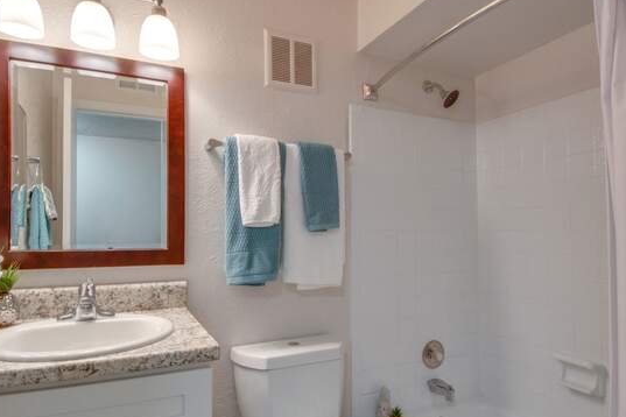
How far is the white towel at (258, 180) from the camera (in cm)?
139.3
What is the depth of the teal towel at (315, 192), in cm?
148.7
